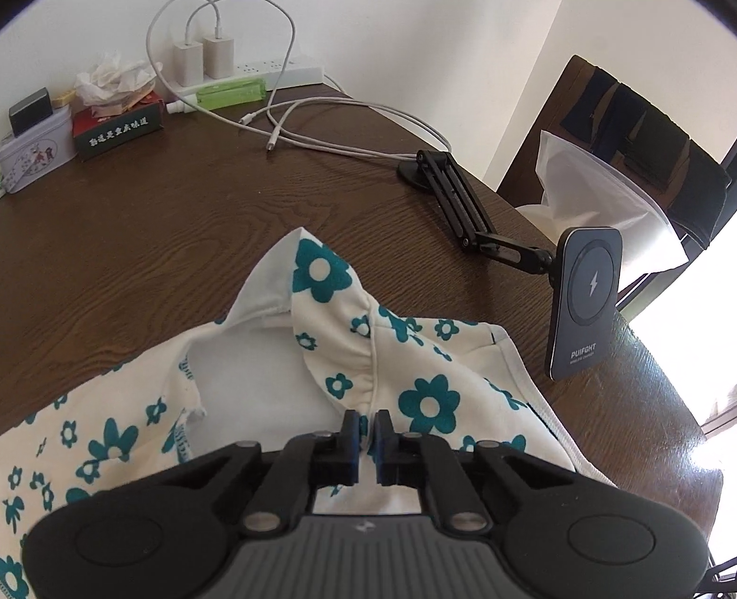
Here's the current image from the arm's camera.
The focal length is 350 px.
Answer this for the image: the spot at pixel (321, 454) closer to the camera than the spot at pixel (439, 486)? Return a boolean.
False
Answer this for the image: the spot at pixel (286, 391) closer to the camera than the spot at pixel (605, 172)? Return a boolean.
True
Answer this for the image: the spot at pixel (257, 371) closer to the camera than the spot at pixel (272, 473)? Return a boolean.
False
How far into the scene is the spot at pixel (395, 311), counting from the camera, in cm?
Depth: 21.6 cm.
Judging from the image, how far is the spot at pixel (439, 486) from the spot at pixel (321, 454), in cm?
~3.8 cm
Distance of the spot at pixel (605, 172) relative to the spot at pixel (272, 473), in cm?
I get 60.1 cm.
